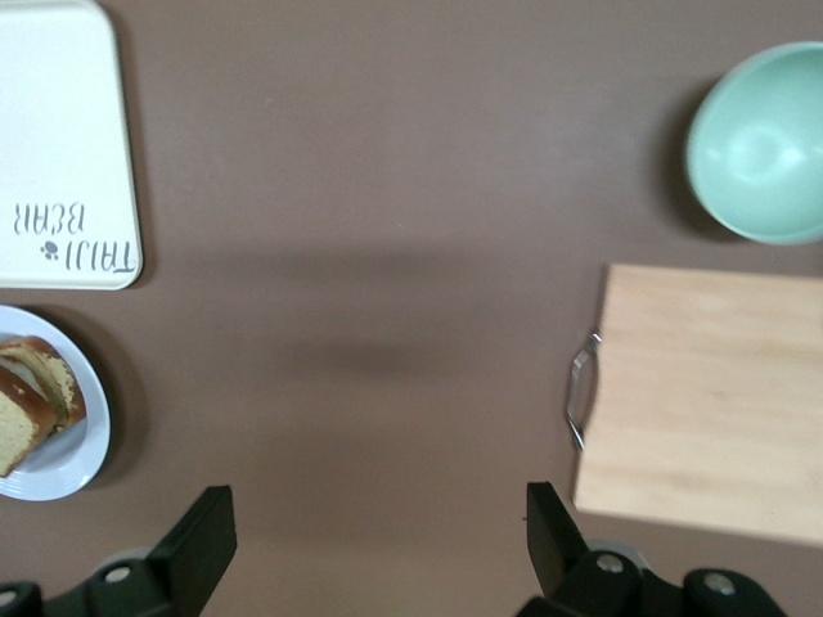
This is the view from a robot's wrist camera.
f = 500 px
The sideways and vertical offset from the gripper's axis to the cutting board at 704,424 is 27.3cm to the right and 7.5cm down.
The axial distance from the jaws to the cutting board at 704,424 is 26.9cm.
